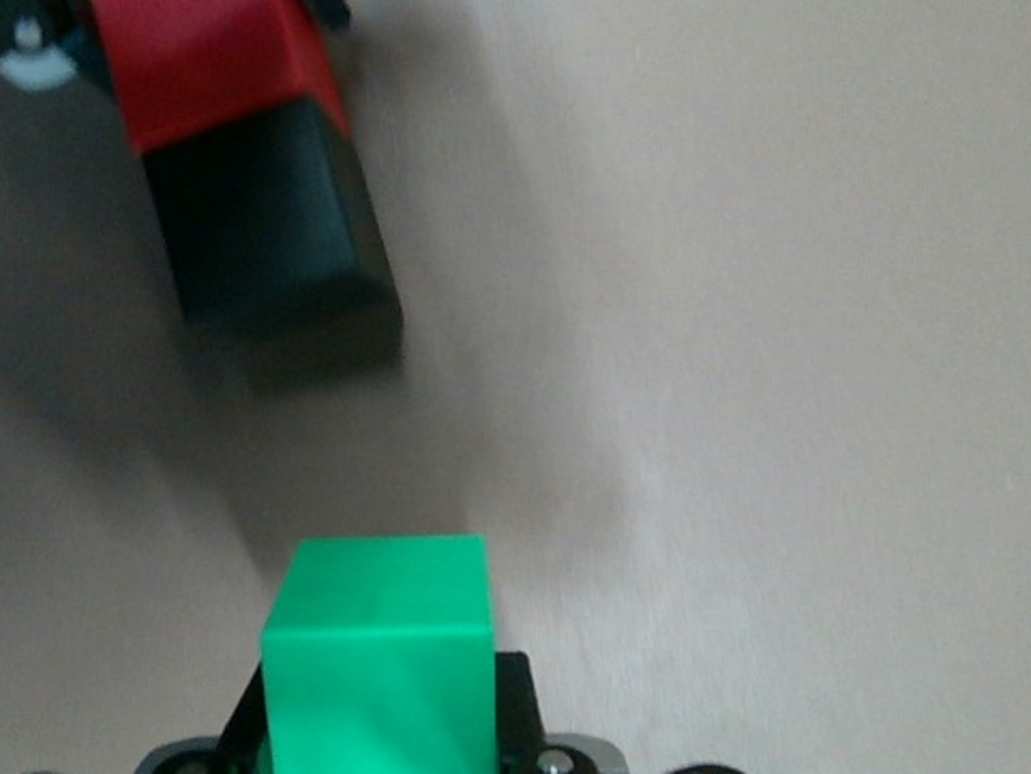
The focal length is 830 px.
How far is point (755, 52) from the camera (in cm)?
18.3
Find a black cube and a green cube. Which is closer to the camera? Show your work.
Black cube: at (275, 230), depth: about 15.4 cm
Green cube: at (382, 680), depth: about 12.3 cm
Compare the depths: 12.3 < 15.4
Answer: green cube
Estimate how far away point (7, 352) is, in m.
0.193
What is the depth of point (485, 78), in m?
0.185
